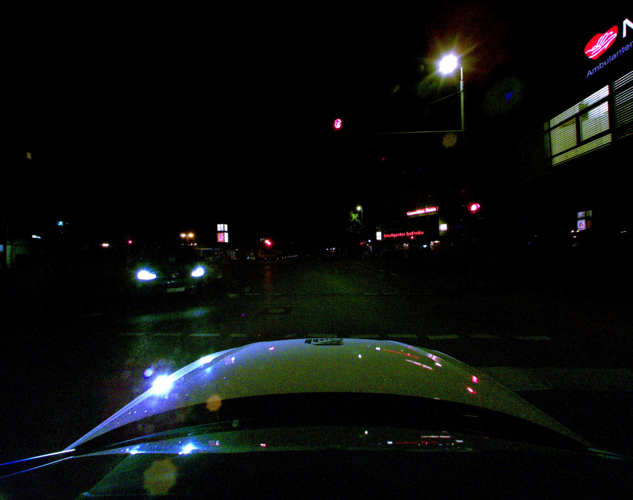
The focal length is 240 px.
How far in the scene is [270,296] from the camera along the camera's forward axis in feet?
26.5

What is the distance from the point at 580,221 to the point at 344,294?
15.2m

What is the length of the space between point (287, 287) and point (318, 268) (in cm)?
1110

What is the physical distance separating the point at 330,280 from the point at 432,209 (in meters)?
27.2

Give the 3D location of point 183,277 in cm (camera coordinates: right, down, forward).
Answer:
(-456, 94, 786)

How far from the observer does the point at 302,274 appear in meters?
15.9

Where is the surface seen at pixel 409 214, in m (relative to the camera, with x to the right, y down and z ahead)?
(13.48, -5.18, 36.16)

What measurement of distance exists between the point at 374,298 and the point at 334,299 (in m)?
1.27

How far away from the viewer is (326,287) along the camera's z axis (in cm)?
990

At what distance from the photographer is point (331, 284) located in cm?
1069

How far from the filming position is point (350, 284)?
10.7 metres

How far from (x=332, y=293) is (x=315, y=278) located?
4.67 metres

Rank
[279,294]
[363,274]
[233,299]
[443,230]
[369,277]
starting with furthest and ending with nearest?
[443,230] > [363,274] > [369,277] > [279,294] > [233,299]

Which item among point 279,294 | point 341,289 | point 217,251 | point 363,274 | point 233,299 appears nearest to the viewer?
point 233,299

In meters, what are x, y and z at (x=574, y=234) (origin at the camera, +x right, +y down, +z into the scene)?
(14.52, -0.78, 13.58)

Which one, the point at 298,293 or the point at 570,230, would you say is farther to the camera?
the point at 570,230

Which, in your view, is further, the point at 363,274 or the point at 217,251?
the point at 217,251

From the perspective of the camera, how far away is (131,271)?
72.0 ft

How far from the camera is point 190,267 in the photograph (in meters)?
8.14

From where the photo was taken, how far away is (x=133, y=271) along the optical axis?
2196cm

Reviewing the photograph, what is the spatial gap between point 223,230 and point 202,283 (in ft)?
77.5

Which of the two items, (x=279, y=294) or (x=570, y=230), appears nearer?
(x=279, y=294)

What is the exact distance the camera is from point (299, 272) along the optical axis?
55.2ft
